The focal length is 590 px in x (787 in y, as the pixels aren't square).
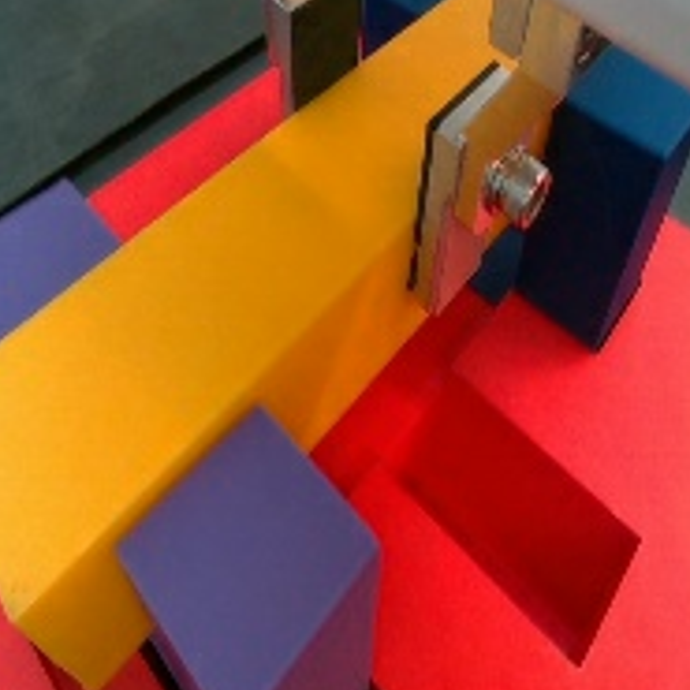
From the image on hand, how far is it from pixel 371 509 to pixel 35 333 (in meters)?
0.088

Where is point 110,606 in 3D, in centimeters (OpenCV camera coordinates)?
(-3.9, 3.3, 9.7)

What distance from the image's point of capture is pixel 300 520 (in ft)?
0.306

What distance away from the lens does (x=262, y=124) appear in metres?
0.240

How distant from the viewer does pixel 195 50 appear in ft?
1.124

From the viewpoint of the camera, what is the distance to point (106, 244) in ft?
0.407

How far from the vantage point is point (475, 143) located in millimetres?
107

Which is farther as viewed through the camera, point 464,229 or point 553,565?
point 553,565

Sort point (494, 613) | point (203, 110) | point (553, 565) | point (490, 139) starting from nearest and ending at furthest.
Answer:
point (490, 139)
point (494, 613)
point (553, 565)
point (203, 110)

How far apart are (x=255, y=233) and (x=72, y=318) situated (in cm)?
3.6

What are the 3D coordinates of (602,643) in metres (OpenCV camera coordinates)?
(0.061, 0.053, 0.139)

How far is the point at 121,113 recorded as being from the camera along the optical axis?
320mm

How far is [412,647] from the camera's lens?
13.8cm

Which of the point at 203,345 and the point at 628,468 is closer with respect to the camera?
the point at 203,345

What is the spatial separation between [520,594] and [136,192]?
174mm

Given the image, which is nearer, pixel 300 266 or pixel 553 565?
pixel 300 266

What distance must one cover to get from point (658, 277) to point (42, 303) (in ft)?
0.610

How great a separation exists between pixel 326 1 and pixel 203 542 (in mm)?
91

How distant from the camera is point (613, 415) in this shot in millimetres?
170

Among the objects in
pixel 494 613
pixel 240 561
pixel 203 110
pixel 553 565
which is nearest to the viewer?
pixel 240 561

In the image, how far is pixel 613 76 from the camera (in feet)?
0.514

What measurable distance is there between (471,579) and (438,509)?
62 mm

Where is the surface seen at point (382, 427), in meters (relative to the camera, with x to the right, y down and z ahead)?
(0.011, 0.019, 0.181)
